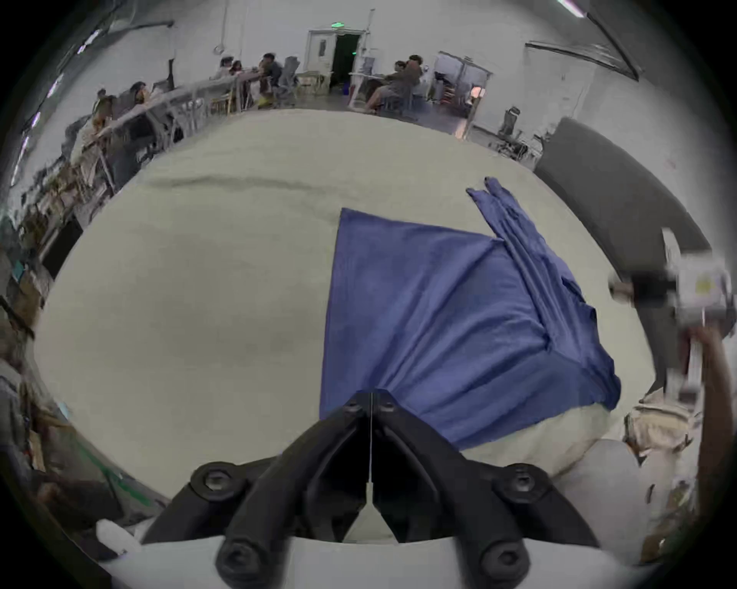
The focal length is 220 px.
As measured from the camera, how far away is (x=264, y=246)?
28.6 centimetres

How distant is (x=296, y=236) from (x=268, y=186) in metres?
0.173

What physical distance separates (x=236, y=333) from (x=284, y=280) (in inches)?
3.46

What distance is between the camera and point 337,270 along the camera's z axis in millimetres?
283

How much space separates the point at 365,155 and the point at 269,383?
582mm

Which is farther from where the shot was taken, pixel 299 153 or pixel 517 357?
pixel 299 153

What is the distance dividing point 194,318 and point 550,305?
21.76 inches

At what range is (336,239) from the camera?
31.5 centimetres

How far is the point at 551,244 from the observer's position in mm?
455

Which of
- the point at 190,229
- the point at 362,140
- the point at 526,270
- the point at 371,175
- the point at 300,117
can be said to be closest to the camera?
the point at 190,229

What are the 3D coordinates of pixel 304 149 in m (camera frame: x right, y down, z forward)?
(-0.176, -0.401, 0.500)

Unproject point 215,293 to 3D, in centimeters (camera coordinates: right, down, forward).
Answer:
(-19.5, -0.2, 23.4)

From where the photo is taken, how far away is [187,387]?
169mm

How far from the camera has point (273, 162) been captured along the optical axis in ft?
1.428

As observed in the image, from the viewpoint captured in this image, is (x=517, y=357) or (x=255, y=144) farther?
(x=255, y=144)

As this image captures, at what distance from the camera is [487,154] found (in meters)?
0.896

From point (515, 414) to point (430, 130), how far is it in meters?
1.274

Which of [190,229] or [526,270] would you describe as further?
[526,270]

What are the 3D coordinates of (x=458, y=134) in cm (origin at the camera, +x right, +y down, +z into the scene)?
(191.3, -343.9, 359.6)

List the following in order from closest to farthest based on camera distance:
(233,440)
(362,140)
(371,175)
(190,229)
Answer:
1. (233,440)
2. (190,229)
3. (371,175)
4. (362,140)

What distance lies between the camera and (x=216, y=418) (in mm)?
162

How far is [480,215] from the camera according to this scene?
1.441 ft

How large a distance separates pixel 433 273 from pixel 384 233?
0.329 feet
